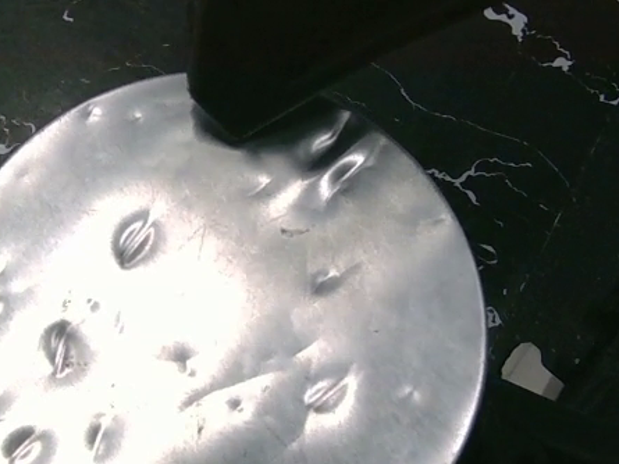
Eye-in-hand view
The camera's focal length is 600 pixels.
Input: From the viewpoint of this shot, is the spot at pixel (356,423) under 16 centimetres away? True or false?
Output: True.
